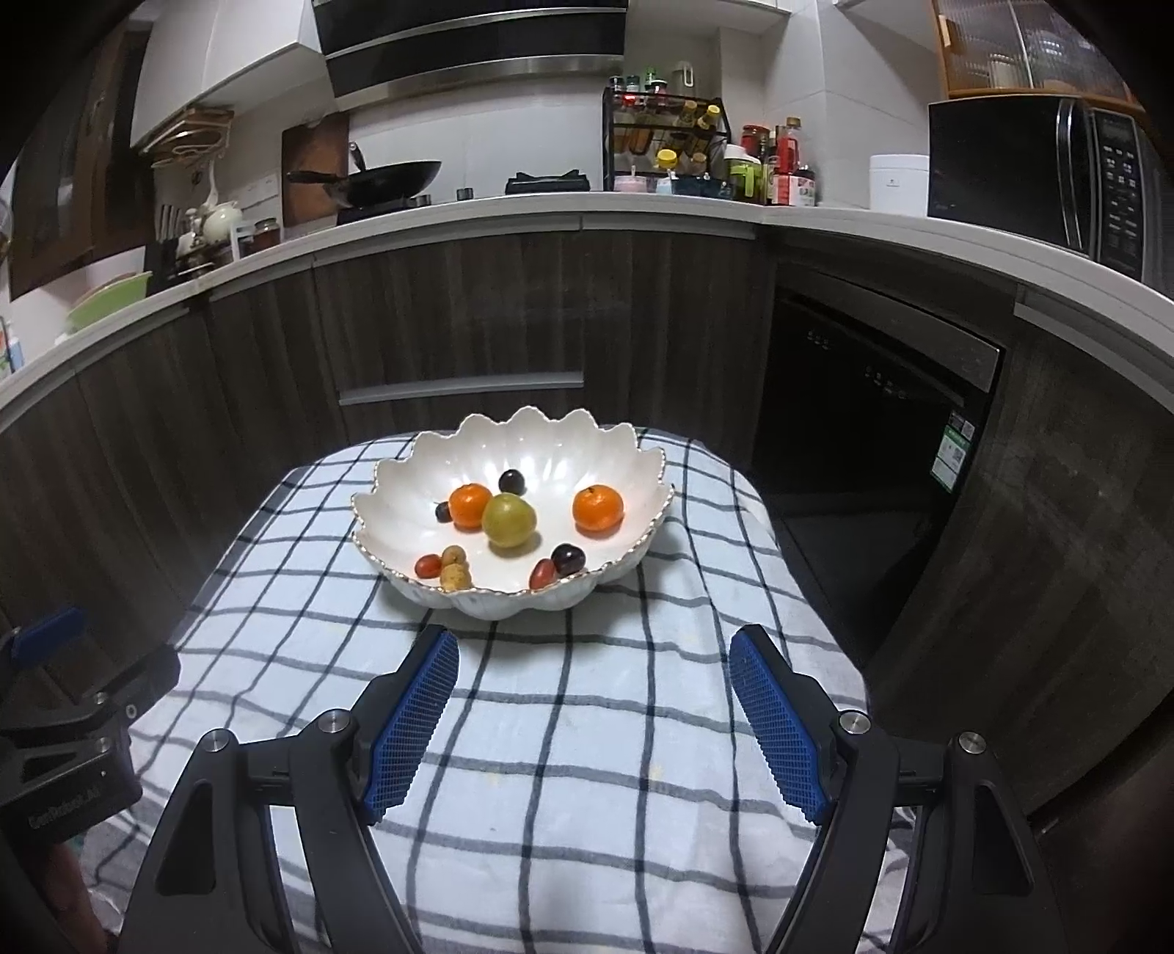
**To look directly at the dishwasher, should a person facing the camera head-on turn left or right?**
Left

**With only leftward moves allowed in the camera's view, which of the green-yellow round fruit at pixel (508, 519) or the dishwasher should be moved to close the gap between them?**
The dishwasher

